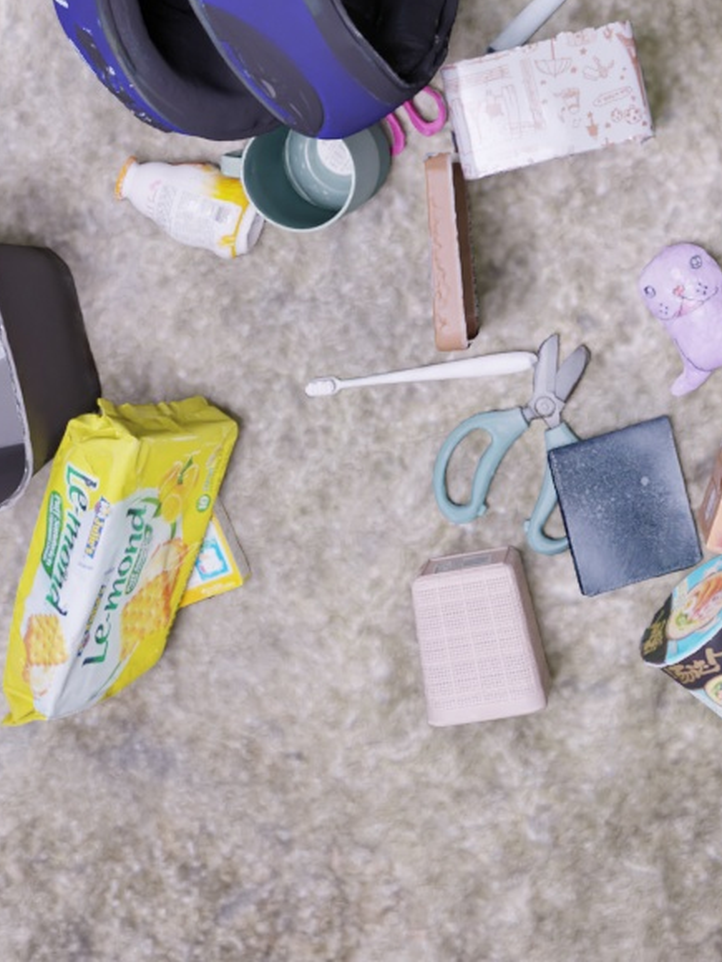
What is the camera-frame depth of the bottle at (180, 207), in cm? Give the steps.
Opposite edges: (122, 166), (259, 234)
Real span across the view ≈ 11.5 cm
Span in the image = √((259 − 122)² + (234 − 166)²) = 153 px
Focal length ≈ 1520 px
Depth = focal length × real span / span in the image = 1520 × 11.5 / 153 = 114.2 cm
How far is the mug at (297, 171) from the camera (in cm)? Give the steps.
Opposite edges: (224, 169), (392, 164)
Real span across the view ≈ 12.1 cm
Span in the image = √((392 − 224)² + (169 − 164)²) = 168 px
Depth = focal length × real span / span in the image = 1520 × 12.1 / 168 = 109.5 cm
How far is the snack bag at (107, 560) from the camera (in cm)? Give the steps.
Opposite edges: (157, 402), (62, 718)
Real span across the view ≈ 24.0 cm
Span in the image = √((157 − 62)² + (718 − 402)²) = 330 px
Depth = focal length × real span / span in the image = 1520 × 24.0 / 330 = 110.5 cm
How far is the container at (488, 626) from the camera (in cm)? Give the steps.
Opposite edges: (469, 552), (492, 720)
Real span across the view ≈ 12.9 cm
Span in the image = √((492 − 469)² + (720 − 552)²) = 170 px
Depth = focal length × real span / span in the image = 1520 × 12.9 / 170 = 115.3 cm
